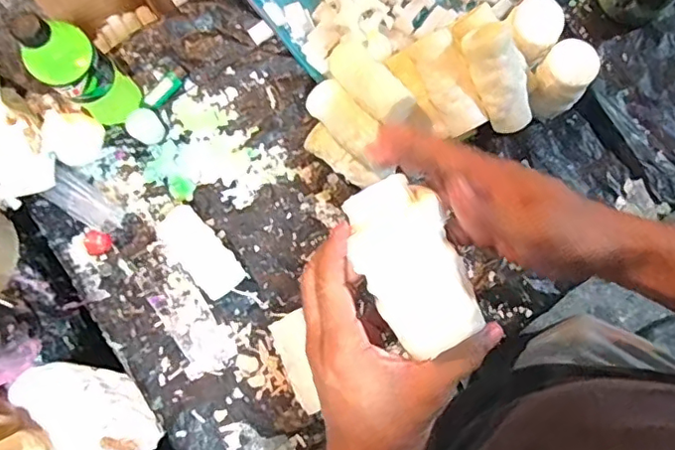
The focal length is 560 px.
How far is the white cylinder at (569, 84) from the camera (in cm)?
68.2
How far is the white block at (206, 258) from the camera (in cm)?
68.3
